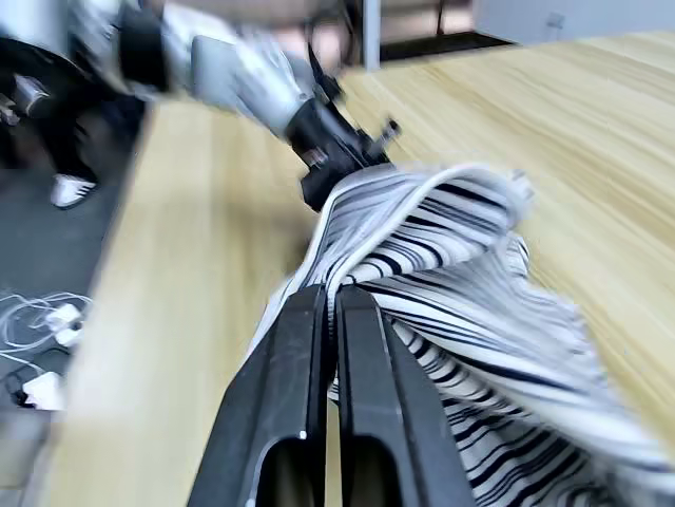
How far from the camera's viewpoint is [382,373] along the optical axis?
0.207 ft

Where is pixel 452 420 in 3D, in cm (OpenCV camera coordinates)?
(5.4, 7.0, 15.0)

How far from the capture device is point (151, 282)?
290 mm

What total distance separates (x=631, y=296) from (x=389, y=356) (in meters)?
0.258

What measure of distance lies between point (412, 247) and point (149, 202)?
371mm

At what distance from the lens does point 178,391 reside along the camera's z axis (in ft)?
0.705

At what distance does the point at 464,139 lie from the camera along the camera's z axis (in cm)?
42.0

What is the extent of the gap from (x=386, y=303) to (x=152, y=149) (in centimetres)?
51.5

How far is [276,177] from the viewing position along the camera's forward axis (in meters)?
0.397

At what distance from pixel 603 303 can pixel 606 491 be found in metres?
0.137

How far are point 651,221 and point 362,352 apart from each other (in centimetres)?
35.3

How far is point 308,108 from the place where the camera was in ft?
0.816

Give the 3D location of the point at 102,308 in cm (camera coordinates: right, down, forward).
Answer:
(-19.8, 3.1, 27.1)

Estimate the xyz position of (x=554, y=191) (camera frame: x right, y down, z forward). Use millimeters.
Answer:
(219, -81, 324)

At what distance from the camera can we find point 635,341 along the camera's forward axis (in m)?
0.205

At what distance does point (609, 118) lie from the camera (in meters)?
0.422

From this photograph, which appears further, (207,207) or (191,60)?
(207,207)

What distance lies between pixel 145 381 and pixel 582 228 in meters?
0.373

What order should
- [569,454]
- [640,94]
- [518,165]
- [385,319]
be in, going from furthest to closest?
[640,94], [518,165], [569,454], [385,319]

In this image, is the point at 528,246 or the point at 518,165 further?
the point at 518,165

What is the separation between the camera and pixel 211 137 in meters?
0.495

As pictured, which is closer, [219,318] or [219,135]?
[219,318]

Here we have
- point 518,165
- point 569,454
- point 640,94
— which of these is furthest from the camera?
point 640,94
